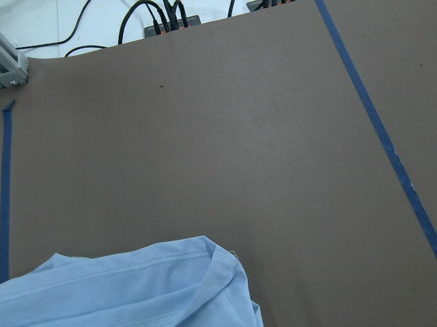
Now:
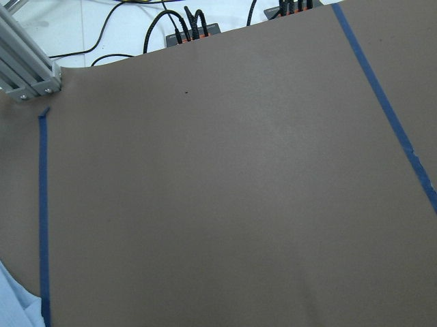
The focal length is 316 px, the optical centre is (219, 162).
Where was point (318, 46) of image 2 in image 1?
[299, 40]
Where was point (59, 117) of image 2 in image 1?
[25, 111]
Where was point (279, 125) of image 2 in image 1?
[257, 121]
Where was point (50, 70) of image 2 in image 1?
[16, 61]
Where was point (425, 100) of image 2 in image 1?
[406, 97]
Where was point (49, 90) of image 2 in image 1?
[14, 82]
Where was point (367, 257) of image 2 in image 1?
[344, 260]
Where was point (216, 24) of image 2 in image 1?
[197, 17]
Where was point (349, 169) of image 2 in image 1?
[328, 169]
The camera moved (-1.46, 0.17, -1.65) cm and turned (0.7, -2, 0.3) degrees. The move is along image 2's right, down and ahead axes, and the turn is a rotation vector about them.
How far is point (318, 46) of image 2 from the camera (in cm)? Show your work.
In image 1: (299, 40)
Lens distortion: small
Corrected for the turn = (299, 40) rotated by (-0.7, 2, -0.3) degrees = (310, 43)
Disparity in x = 310 - 318 = -8 px, too small to triangulate
Depth by eye ≈ 39.5 cm
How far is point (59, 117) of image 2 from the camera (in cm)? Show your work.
In image 1: (25, 111)
Lens distortion: small
Corrected for the turn = (25, 111) rotated by (-0.7, 2, -0.3) degrees = (40, 117)
Disparity in x = 40 - 59 = -19 px
Pixels from centre = 40 - 219 = -179 px
Depth = (focal length × move right - pixels from centre × move ahead) / disparity = (316 × (-1.46) - (-179) × (-1.65)) / (-19) = (-461.36 - 295.35) / (-19) = -756.71 / (-19) = 39.8 cm
